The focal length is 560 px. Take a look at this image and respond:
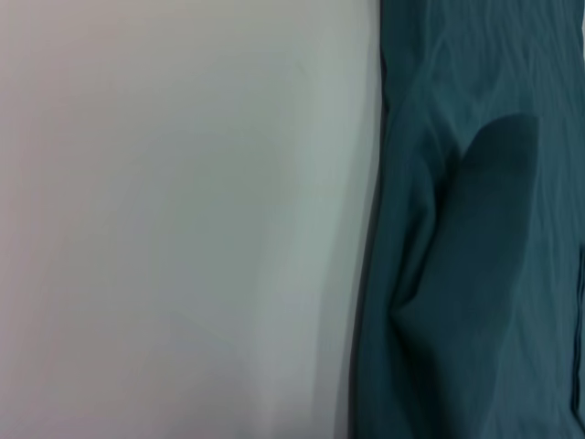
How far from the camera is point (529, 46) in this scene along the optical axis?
475 millimetres

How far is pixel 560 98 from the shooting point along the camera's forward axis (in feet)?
1.784

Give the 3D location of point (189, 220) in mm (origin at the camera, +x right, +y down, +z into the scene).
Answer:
(-26, -1, 148)

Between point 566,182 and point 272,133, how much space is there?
1.283ft

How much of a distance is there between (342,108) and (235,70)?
2.32 inches

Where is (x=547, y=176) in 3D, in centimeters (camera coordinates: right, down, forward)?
(20.0, -3.6, 43.2)

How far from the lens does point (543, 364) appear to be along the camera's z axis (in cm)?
33.4

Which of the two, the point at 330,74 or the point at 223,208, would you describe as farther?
the point at 330,74

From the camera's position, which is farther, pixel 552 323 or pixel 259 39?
pixel 552 323

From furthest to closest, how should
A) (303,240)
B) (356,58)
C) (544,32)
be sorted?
(544,32), (356,58), (303,240)

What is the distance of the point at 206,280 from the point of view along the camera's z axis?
149 mm

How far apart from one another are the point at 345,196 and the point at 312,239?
2.9cm

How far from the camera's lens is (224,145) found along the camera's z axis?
16.5cm

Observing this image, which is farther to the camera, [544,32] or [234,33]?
[544,32]

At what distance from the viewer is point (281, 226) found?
178 mm

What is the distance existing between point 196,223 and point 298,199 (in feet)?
0.157

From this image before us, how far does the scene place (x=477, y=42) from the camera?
0.358m

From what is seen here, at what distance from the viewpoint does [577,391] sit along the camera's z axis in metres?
0.382

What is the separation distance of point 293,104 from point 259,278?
0.221 feet

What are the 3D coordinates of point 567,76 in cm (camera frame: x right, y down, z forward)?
(29.5, -15.5, 59.3)

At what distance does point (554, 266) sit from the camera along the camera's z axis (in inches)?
15.43

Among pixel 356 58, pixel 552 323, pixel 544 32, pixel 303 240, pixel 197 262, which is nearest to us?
pixel 197 262

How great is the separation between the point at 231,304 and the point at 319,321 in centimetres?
4.0
